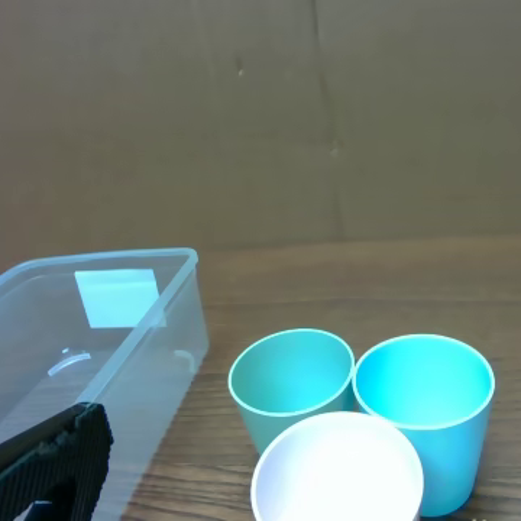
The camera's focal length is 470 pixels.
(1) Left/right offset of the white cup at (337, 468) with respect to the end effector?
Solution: right 0.5 cm
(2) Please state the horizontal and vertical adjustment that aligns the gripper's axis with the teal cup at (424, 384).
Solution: right 6.1 cm and down 12.4 cm
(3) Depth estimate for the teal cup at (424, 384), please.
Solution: 29.6 cm
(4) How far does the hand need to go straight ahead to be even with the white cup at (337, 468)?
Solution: 9.0 cm
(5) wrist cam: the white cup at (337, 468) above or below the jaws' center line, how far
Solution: down 11.3 cm
